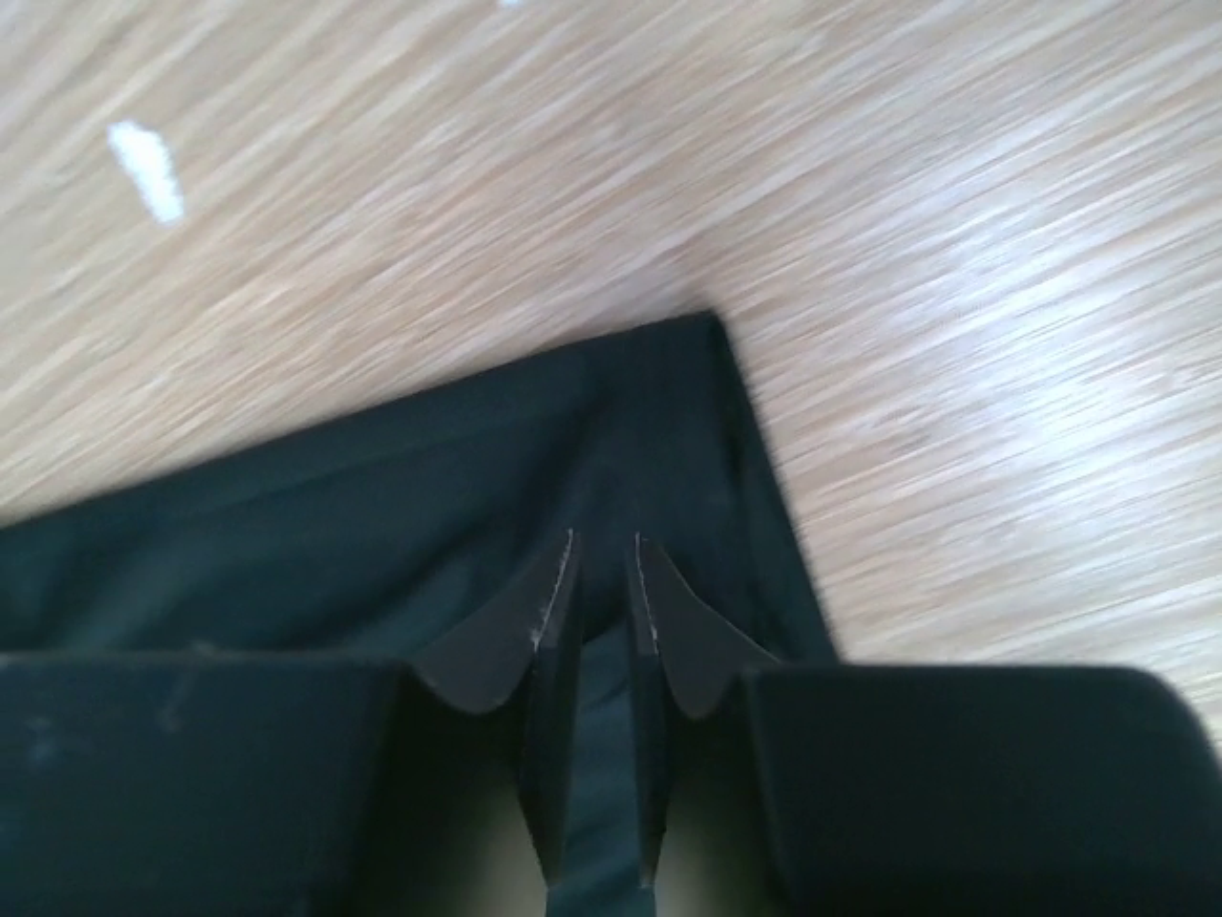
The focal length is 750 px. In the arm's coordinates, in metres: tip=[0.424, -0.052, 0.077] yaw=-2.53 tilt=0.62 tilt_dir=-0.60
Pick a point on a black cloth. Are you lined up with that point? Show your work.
Black cloth: at (354, 533)
Where the gripper would land, going straight down: (654, 465)
Error right in the picture ≈ -0.094 m
Error up in the picture ≈ -0.029 m
Picture right, in the arm's axes = (cos(yaw), sin(yaw)) = (cos(-2.53), sin(-2.53)) = (-0.819, -0.574)
Picture up, in the arm's axes = (-sin(yaw), cos(yaw)) = (0.574, -0.819)
Move = error right * picture right + error up * picture up = -0.094 * (-0.819, -0.574) + (-0.029) * (0.574, -0.819) = (0.060, 0.078) m
Target = tip + move = (0.424, -0.052) + (0.060, 0.078) = (0.484, 0.026) m
Distance to move = sqrt(0.060^2 + 0.078^2) = 0.098 m
Lined up (within 0.02 m)? 0.098 >= 0.02, so no
